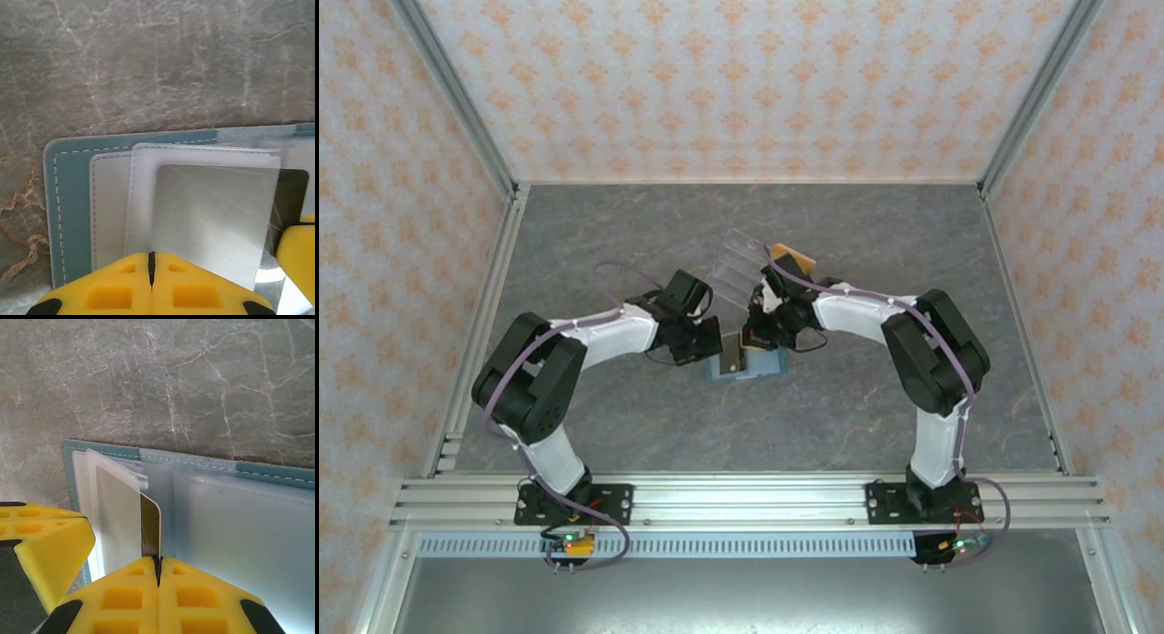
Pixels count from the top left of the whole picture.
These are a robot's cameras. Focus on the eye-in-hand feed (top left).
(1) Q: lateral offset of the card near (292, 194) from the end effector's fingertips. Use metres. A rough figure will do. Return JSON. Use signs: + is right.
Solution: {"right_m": 0.05}
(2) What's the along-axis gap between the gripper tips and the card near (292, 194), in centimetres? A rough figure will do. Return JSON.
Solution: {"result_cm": 2}
